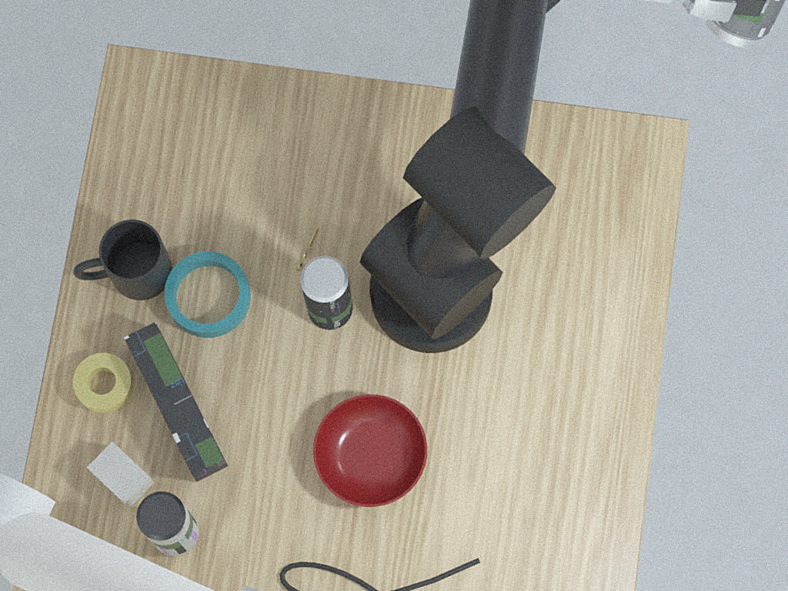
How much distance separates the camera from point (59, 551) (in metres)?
1.895

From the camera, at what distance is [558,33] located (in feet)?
11.241

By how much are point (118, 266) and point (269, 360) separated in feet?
0.692

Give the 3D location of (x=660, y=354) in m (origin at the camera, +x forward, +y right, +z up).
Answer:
(2.303, 0.307, -0.068)

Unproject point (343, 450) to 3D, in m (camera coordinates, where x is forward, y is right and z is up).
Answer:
(2.277, -0.057, -0.177)

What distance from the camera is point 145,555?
225.4 centimetres

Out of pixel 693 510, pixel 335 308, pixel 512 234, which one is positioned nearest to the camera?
pixel 512 234

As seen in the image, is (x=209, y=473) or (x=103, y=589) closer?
(x=103, y=589)

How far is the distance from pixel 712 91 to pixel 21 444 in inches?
51.04

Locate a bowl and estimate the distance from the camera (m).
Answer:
[370,450], 2.276 m

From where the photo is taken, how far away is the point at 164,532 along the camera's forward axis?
2125mm

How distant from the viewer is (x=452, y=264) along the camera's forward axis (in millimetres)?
2133

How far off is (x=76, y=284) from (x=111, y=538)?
303mm

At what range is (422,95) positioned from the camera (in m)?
2.391

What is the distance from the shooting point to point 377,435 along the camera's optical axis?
2280 millimetres

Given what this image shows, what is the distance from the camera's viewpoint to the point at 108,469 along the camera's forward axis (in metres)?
2.245

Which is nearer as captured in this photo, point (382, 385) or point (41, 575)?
point (41, 575)

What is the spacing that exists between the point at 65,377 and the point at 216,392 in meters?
0.177
